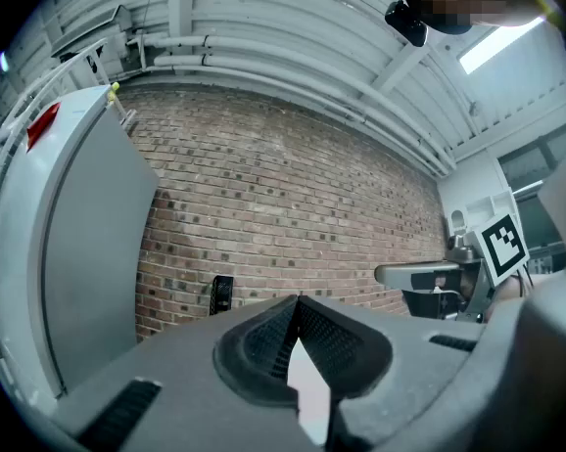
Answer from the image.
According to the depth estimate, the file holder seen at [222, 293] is 0.689m from the camera.
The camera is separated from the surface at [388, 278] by 0.129m.
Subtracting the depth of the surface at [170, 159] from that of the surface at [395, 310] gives 0.218m.
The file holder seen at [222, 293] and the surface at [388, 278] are 0.753m apart.
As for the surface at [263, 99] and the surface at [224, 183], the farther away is the surface at [263, 99].
